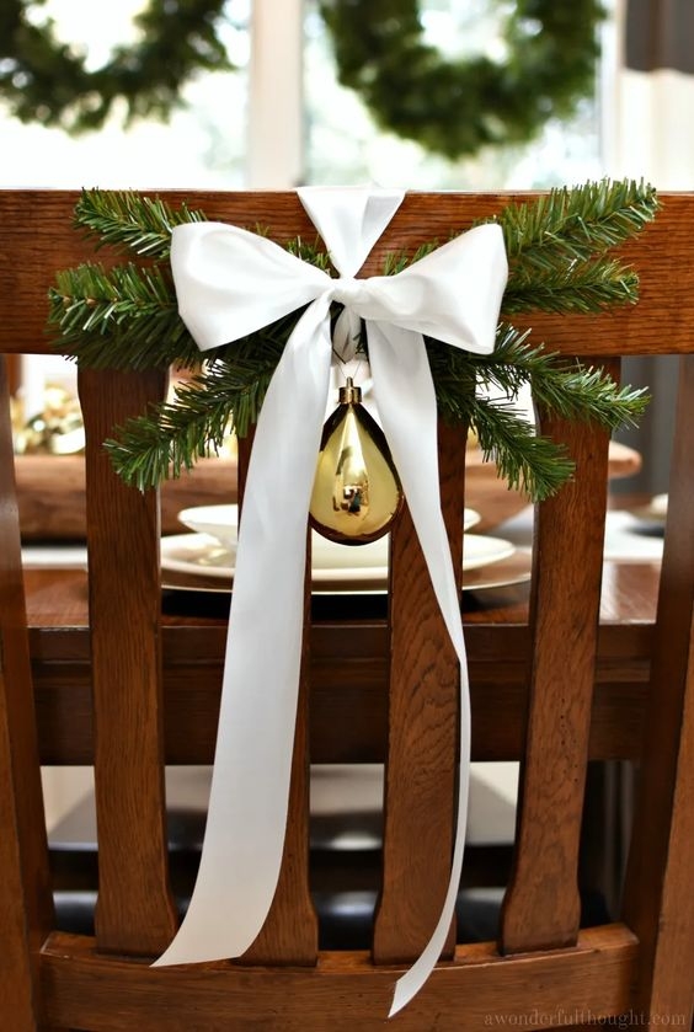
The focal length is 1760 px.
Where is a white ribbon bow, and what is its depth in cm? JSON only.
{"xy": [278, 513], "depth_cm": 110.7}
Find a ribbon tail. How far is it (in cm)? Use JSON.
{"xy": [431, 533], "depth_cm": 109.7}
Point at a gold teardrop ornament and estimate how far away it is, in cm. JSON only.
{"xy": [353, 476], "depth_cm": 110.4}
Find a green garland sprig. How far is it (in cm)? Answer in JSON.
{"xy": [251, 362], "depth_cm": 111.8}
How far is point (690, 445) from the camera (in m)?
1.201
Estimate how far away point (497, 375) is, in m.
1.122
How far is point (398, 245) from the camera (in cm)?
110.9
